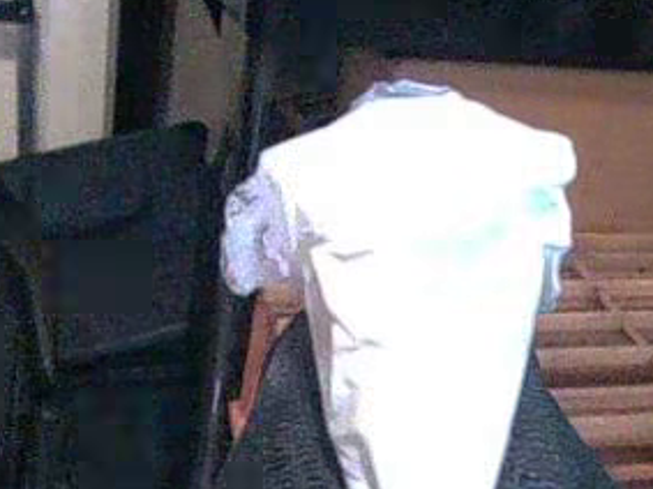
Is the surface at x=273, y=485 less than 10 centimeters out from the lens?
Yep.
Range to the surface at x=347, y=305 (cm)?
6.6 centimeters.
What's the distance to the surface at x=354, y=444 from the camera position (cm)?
6.4 centimeters.
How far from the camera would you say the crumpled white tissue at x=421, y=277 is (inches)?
2.6 inches.
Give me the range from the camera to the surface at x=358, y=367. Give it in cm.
6.5 centimeters.
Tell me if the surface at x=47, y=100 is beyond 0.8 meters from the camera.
Yep.
